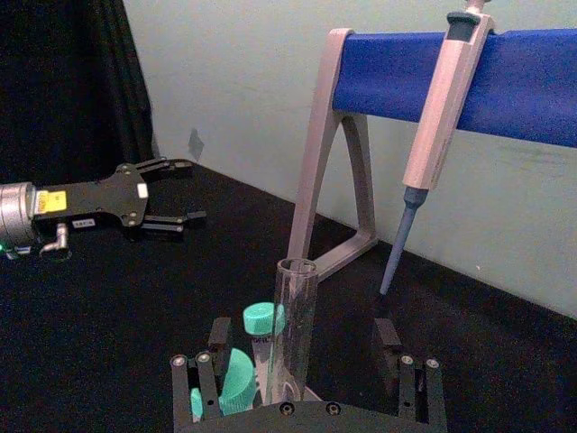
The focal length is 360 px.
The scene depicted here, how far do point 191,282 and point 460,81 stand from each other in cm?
34.9

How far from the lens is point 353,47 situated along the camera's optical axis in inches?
12.61

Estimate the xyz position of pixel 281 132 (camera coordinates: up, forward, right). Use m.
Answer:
(0.142, 0.595, -0.008)

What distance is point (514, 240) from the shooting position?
38.3cm

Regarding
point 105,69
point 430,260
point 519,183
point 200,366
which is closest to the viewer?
point 200,366

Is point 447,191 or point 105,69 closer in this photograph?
point 447,191

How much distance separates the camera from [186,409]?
11.7 centimetres

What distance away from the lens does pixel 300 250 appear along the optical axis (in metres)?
0.399

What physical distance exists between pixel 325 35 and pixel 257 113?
0.193 metres

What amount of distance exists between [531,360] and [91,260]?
0.521 metres

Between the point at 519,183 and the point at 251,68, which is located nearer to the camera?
the point at 519,183

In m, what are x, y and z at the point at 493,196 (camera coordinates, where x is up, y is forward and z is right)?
(0.022, 0.382, 0.224)

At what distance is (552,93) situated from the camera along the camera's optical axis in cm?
22.0

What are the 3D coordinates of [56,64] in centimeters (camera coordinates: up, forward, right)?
(34.3, 79.1, -51.8)

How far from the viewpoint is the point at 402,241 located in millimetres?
288

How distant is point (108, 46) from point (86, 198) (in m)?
0.644

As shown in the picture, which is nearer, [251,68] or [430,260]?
[430,260]

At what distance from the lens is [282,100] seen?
0.566m

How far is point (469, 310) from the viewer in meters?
0.376

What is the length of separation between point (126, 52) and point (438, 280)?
827 millimetres

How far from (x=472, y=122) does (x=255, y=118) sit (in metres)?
0.434

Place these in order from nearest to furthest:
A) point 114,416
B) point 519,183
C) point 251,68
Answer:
point 114,416, point 519,183, point 251,68

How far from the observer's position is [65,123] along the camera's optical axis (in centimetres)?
84.1
